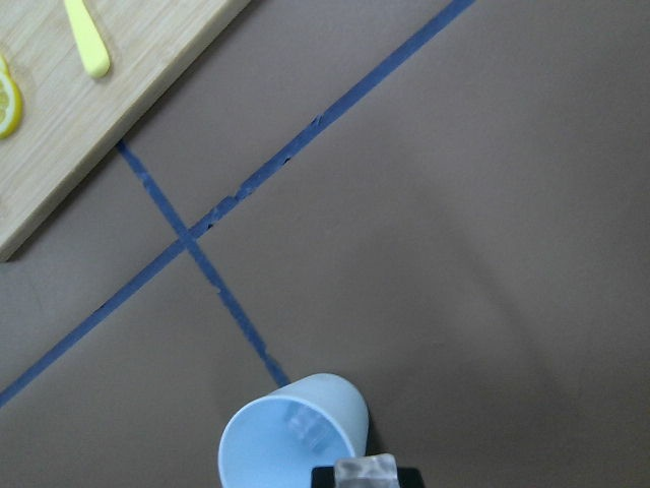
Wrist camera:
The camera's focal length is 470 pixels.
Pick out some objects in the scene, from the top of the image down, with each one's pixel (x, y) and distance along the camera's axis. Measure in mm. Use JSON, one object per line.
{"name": "yellow knife", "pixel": [93, 54], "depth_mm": 347}
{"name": "lemon slice", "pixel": [10, 98], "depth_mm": 369}
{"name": "wooden board", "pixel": [72, 119], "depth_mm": 362}

